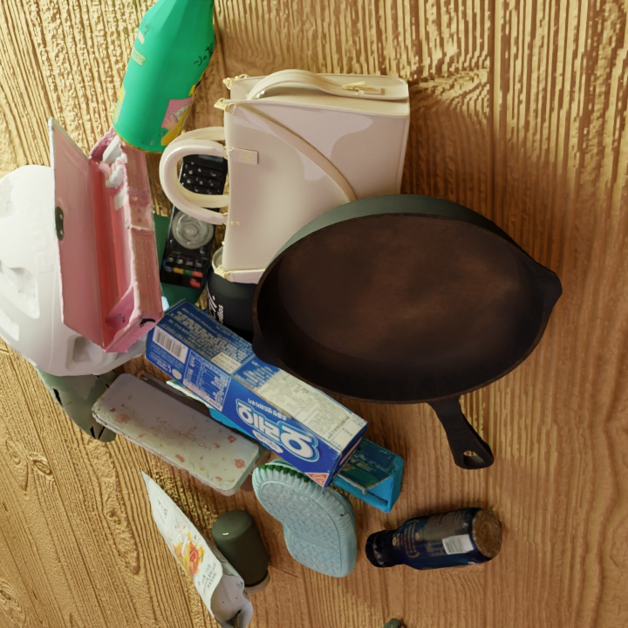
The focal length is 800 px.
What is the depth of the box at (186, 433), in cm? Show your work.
Edges: (105, 389), (251, 473)
True size: about 21.2 cm
Size in pixels = sqrt((251 - 105)^2 + (473 - 389)^2) = 168 px
Depth = focal length * true size / size in pixels = 800 * 21.2 / 168 = 101.0 cm
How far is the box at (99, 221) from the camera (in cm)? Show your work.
Edges: (108, 131), (126, 352)
True size: about 21.8 cm
Size in pixels = sqrt((126 - 108)^2 + (352 - 131)^2) = 222 px
Depth = focal length * true size / size in pixels = 800 * 21.8 / 222 = 78.6 cm
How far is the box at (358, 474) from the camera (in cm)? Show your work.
Edges: (167, 380), (399, 497)
True size: about 27.9 cm
Size in pixels = sqrt((399 - 167)^2 + (497 - 380)^2) = 260 px
Depth = focal length * true size / size in pixels = 800 * 27.9 / 260 = 85.8 cm
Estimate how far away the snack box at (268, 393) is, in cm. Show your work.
Edges: (156, 325), (349, 457)
True size: about 22.4 cm
Size in pixels = sqrt((349 - 156)^2 + (457 - 325)^2) = 234 px
Depth = focal length * true size / size in pixels = 800 * 22.4 / 234 = 76.6 cm
